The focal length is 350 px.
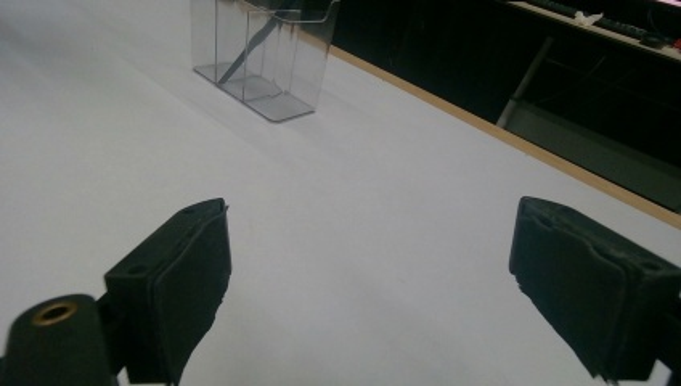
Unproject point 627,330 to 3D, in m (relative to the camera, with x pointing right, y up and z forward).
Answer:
(0.052, -0.025, 0.063)

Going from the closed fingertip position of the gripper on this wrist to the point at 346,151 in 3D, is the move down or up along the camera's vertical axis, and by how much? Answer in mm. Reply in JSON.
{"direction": "up", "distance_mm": 42}

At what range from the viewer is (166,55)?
36.5 cm

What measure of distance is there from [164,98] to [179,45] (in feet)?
0.436

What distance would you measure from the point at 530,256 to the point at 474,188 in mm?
227

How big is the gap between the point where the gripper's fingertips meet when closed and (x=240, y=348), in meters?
0.088

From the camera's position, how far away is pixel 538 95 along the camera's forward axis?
1521 mm

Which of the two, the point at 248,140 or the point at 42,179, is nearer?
the point at 42,179

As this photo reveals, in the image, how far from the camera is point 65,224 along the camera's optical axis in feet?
0.581

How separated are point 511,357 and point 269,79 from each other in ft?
0.832

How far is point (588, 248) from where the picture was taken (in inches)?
2.74

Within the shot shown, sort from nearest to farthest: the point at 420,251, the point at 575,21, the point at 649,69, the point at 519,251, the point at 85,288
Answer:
the point at 519,251 < the point at 85,288 < the point at 420,251 < the point at 649,69 < the point at 575,21

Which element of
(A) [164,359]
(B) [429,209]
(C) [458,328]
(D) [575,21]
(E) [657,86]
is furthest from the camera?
(E) [657,86]

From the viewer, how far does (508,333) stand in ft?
0.620

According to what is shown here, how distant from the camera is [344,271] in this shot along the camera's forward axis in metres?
0.198

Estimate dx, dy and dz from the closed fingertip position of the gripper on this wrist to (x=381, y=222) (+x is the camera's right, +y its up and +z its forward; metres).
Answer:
(0.019, -0.014, 0.126)

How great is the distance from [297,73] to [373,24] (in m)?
1.429

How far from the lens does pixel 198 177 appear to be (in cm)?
23.0

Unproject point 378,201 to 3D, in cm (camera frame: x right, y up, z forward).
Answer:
(2.8, -0.7, 25.6)

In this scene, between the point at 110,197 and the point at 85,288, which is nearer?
the point at 85,288

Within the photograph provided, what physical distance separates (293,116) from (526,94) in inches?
60.92

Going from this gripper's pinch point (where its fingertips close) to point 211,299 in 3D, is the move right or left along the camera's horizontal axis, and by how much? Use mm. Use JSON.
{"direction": "left", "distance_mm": 39}

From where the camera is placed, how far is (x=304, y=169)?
10.44 inches

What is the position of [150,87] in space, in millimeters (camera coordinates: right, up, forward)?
(-167, 93, 306)

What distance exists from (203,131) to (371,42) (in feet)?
4.880

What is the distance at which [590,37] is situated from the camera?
908 millimetres

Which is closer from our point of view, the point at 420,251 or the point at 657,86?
the point at 420,251
